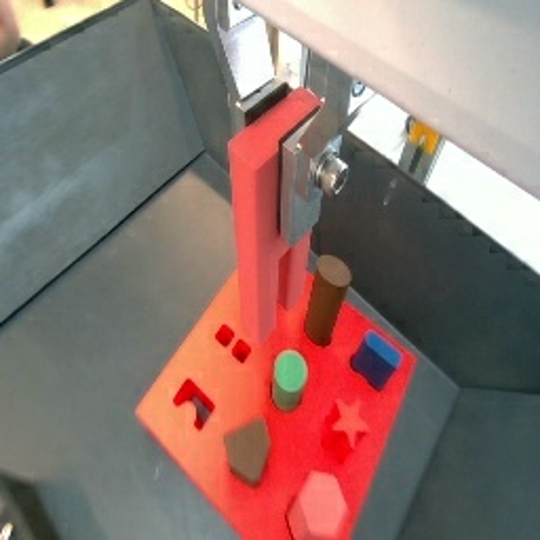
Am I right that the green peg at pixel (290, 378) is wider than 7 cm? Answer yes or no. no
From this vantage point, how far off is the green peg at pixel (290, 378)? approx. 32.3 cm
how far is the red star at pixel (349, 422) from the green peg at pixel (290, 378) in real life approx. 6.3 cm
